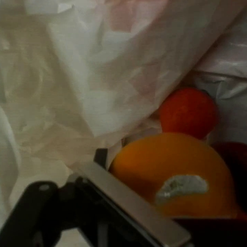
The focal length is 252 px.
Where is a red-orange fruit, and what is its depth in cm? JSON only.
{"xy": [187, 111], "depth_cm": 19.0}
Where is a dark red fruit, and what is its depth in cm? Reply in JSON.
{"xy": [240, 154], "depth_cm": 15.3}
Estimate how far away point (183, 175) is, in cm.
12.0
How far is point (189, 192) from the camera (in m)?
0.12
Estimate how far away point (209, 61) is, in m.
0.19
